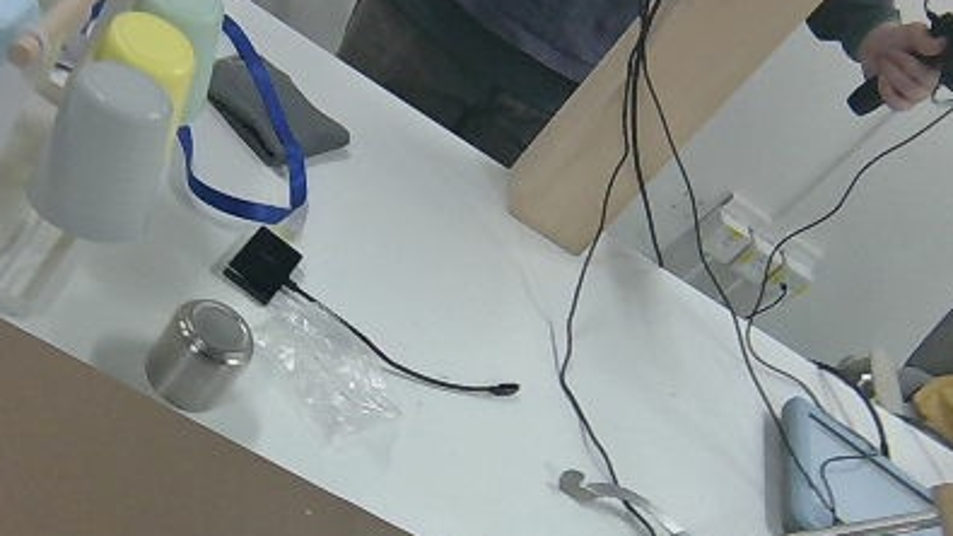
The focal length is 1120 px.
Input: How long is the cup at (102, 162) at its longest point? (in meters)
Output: 0.103 meters
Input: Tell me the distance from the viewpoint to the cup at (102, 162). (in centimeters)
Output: 64.5 centimeters
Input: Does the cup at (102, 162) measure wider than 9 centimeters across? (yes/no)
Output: no
